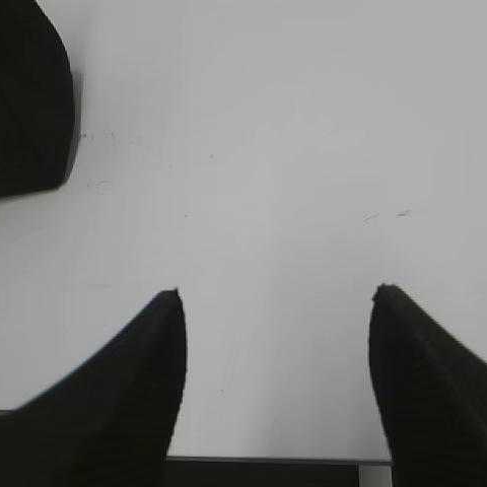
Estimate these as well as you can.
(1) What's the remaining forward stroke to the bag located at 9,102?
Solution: Along the gripper's pointing direction, the bag located at 9,102 lies ahead of the fingertips by 26.1 cm.
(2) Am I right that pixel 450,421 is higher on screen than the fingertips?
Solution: No.
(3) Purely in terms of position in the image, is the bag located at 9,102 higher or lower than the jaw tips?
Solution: The bag located at 9,102 is higher in the image.
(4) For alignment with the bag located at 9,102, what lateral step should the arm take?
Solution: The arm's lateral step to align the jaws with the bag located at 9,102 is 18.4 cm left.
